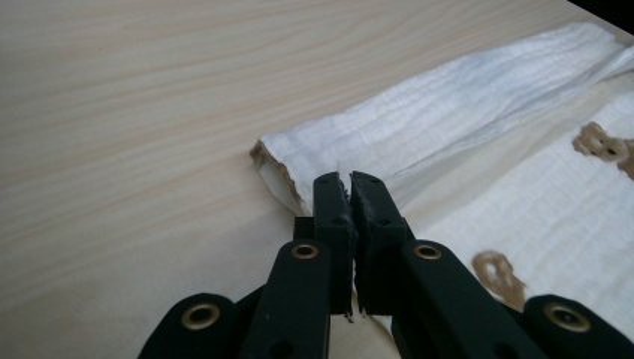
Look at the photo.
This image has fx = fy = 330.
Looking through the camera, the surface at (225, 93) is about 0.188 m away.
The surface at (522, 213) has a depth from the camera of 0.164 m.
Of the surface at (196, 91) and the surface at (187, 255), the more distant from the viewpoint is the surface at (196, 91).
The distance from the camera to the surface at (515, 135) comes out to 0.200 m.
